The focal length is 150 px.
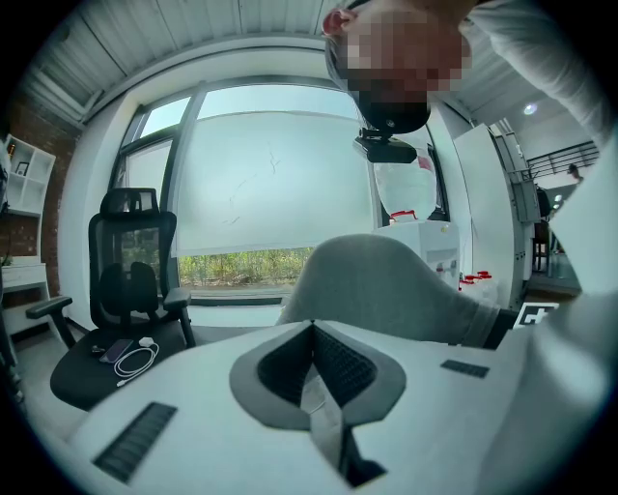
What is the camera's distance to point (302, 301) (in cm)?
24.7

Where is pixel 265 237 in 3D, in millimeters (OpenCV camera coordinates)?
(-316, -79, 1010)

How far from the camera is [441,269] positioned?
0.406 meters

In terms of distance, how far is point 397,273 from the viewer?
0.294 meters

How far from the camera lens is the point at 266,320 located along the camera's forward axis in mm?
817

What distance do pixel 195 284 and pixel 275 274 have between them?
26.52 inches

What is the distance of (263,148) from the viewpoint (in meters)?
0.995

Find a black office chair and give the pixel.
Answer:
[130,281]

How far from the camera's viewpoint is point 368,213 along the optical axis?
1.116m

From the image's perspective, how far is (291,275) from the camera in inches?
42.25

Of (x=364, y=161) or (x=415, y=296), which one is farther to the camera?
(x=364, y=161)

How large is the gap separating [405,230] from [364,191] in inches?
30.22

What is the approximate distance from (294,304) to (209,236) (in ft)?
3.367

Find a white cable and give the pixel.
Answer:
(134, 360)

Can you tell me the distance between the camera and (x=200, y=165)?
92.5cm

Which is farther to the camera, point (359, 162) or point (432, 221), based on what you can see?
point (359, 162)

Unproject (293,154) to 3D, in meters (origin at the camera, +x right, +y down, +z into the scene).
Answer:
(-0.129, -0.744, 1.028)

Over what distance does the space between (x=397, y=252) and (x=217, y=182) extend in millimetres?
1227

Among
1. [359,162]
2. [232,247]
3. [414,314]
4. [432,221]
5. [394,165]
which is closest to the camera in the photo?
[414,314]
